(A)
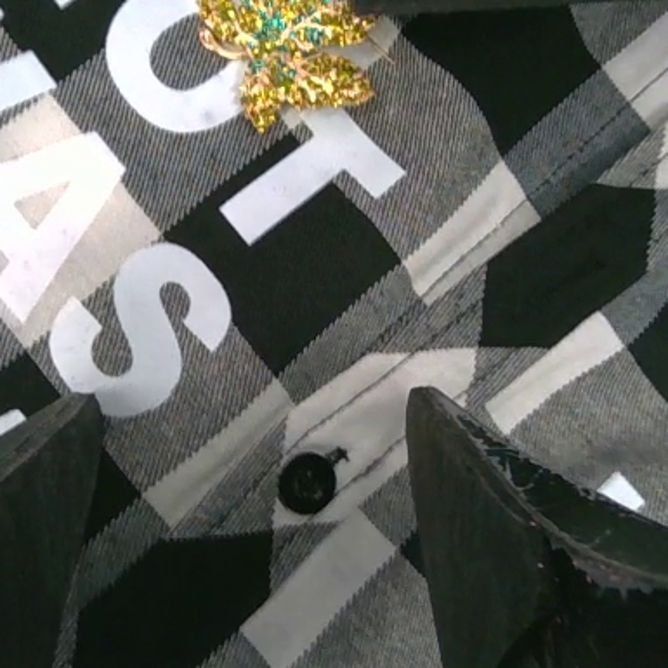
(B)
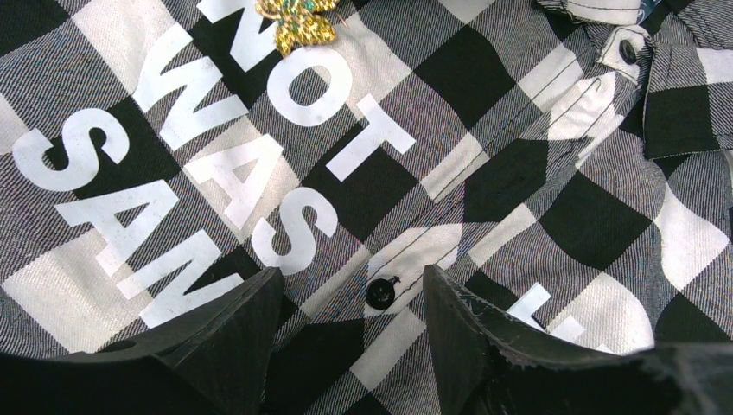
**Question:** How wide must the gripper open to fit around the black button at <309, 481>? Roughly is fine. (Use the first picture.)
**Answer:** 12 millimetres

